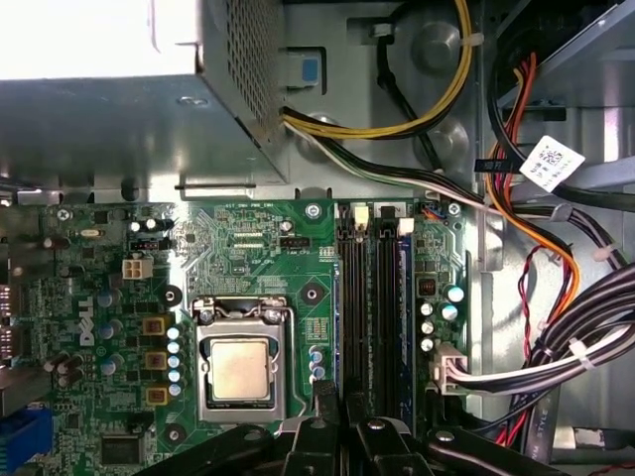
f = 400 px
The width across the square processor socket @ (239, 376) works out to 3.0 centimeters.
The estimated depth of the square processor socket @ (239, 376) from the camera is 20.1 centimeters.
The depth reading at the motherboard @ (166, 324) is 20.2 centimeters.
